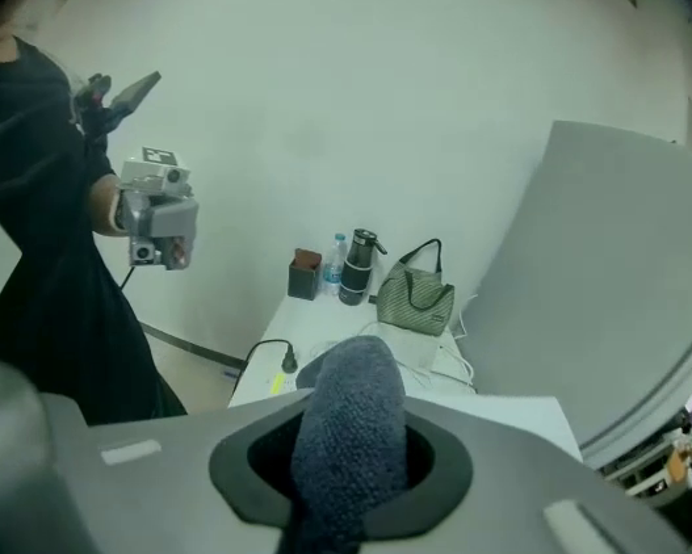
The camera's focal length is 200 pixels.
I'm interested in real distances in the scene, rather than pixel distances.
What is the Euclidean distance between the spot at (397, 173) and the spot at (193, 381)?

Roughly 1574 mm.

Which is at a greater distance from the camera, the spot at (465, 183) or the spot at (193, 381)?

It would be the spot at (193, 381).

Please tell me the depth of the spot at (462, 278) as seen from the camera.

Roughly 668 mm from the viewpoint.

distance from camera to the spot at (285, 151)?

Approximately 546 mm.

